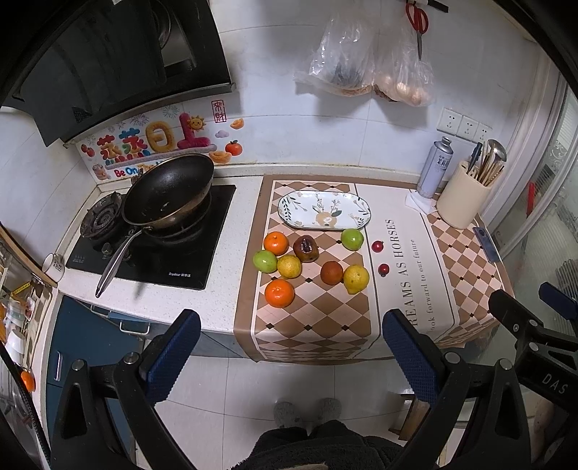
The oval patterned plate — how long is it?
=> 28cm
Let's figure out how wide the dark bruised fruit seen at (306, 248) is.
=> 6cm
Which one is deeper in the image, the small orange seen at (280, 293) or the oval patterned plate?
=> the oval patterned plate
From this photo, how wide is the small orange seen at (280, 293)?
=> 7cm
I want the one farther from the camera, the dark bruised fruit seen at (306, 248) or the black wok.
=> the black wok
